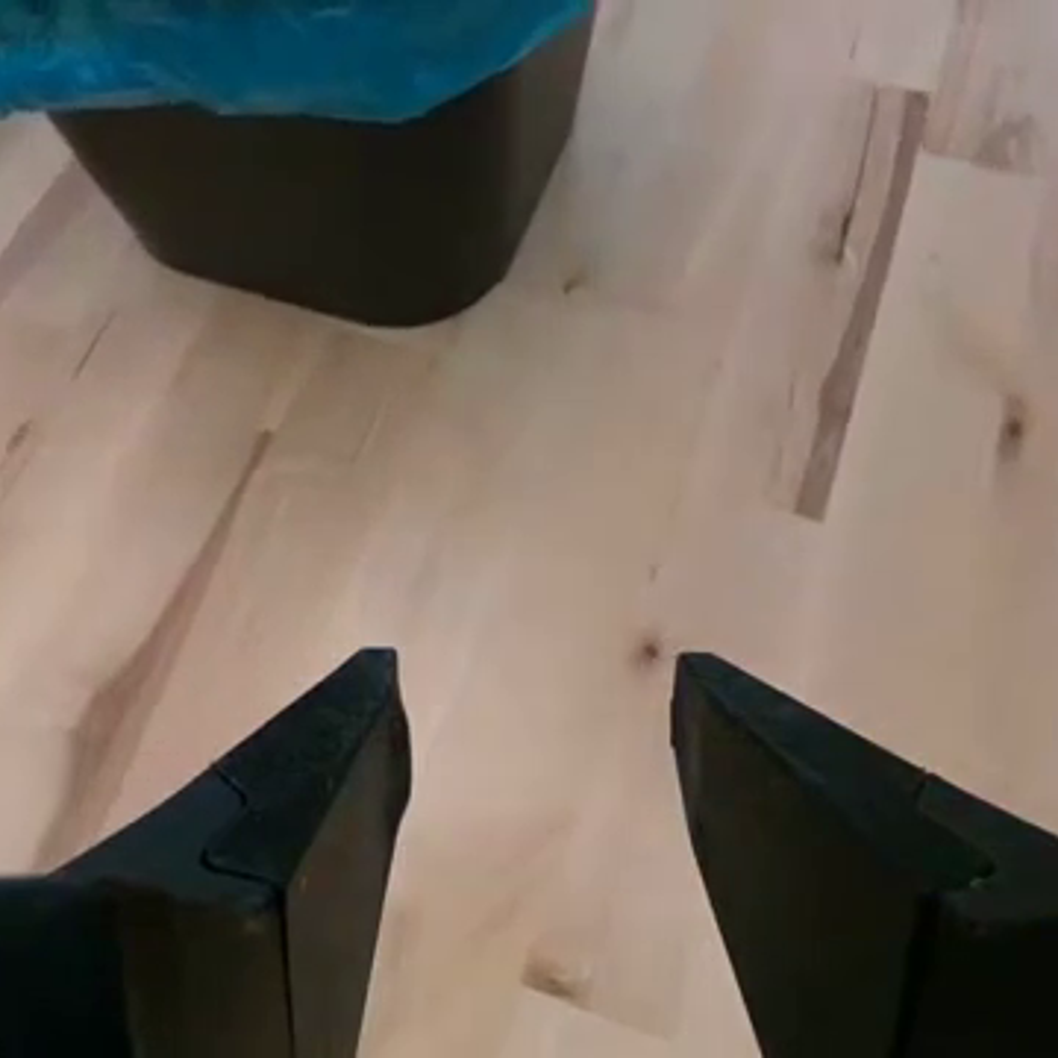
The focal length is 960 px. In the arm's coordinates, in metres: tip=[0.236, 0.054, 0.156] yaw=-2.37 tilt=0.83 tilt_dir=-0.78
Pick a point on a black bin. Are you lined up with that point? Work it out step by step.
Black bin: pixel (357, 218)
Going straight down, the gripper lands at: (514, 892)
Gap right in the image: about -0.044 m
Gap up in the image: about 0.180 m
Image right, in the arm's axes = (cos(yaw), sin(yaw)) = (cos(-2.37), sin(-2.37)) = (-0.717, -0.697)
Image up, in the arm's axes = (-sin(yaw), cos(yaw)) = (0.697, -0.717)
Move = gap right * image right + gap up * image up = -0.044 * (-0.717, -0.697) + 0.180 * (0.697, -0.717) = (0.157, -0.098) m
New position = tip + move = (0.236, 0.054) + (0.157, -0.098) = (0.393, -0.044) m
Length of the move = sqrt(0.157^2 + (-0.098)^2) = 0.185 m
Lined up (within 0.02 m)? 0.185 >= 0.02, so no
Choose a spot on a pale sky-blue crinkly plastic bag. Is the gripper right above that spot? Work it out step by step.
Pale sky-blue crinkly plastic bag: pixel (365, 60)
Going straight down, the gripper lands at: (514, 892)
Gap right in the image: about -0.030 m
Gap up in the image: about 0.140 m
Image right, in the arm's axes = (cos(yaw), sin(yaw)) = (cos(-2.37), sin(-2.37)) = (-0.717, -0.697)
Image up, in the arm's axes = (-sin(yaw), cos(yaw)) = (0.697, -0.717)
Move = gap right * image right + gap up * image up = -0.030 * (-0.717, -0.697) + 0.140 * (0.697, -0.717) = (0.119, -0.079) m
New position = tip + move = (0.236, 0.054) + (0.119, -0.079) = (0.355, -0.025) m
Length of the move = sqrt(0.119^2 + (-0.079)^2) = 0.143 m
Lined up (within 0.02 m)? 0.143 >= 0.02, so no
